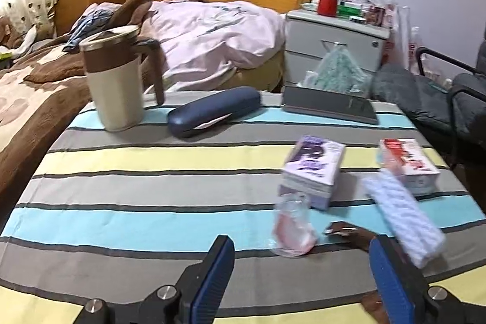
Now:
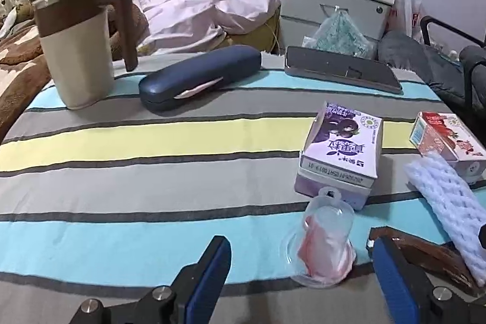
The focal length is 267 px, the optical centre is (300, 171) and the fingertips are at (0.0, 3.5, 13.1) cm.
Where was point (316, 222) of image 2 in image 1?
[286, 212]
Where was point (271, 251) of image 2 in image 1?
[259, 234]
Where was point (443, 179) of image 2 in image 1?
[389, 188]
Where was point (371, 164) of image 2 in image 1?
[329, 176]
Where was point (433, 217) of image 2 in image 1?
[382, 217]
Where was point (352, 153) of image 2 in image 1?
[317, 168]
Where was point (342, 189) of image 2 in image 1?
[310, 193]
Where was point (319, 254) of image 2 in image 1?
[289, 235]
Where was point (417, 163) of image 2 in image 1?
[371, 177]
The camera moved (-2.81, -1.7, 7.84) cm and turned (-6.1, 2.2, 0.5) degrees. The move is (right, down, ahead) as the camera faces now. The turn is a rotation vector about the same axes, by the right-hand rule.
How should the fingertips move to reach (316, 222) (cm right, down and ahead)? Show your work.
Match in image 1: (286, 212)
Lens distortion: small
With the camera's turn undone = (286, 212) rotated by (6.1, -2.2, -0.5) degrees = (276, 183)
Shift in x = 276 - 316 = -40 px
Pixels from centre = 276 - 300 = -24 px
Depth = (focal length × move right - pixels from centre × move ahead) / shift = (267 × (-2.81) - (-24) × 7.84) / (-40) = (-750.27 - (-188.16)) / (-40) = -562.11 / (-40) = 14.1 cm
Right of the camera = (x - centre x) × depth / focal length = (316 - 300) × 14.1 / 267 = 0.8 cm
Down from the camera = (y - centre y) × depth / focal length = (222 - 171) × 14.1 / 267 = 2.7 cm
From the fingertips = (right, down, depth) - fingertips = (0.8, 2.7, 14.1) - (0.0, 3.5, 13.1) = (0.8, -0.8, 1.0) cm
Between the fingers? maybe
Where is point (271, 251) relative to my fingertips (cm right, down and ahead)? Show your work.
Match in image 1: (259, 234)
Lens distortion: small
With the camera's turn undone = (259, 234) rotated by (6.1, -2.2, -0.5) degrees = (250, 205)
Shift in y = 205 - 251 = -46 px
Pixels from centre = 205 - 171 = 34 px
Depth = (focal length × move down - pixels from centre × move ahead) / shift = (267 × (-1.7) - 34 × 7.84) / (-46) = (-453.9 - 266.56) / (-46) = -720.46 / (-46) = 15.7 cm
Right of the camera ≈ -1.8 cm
Down from the camera ≈ 4.9 cm
From the fingertips = (right, down, depth) - fingertips = (-1.8, 4.9, 15.7) - (0.0, 3.5, 13.1) = (-1.8, 1.4, 2.6) cm
Between the fingers? no
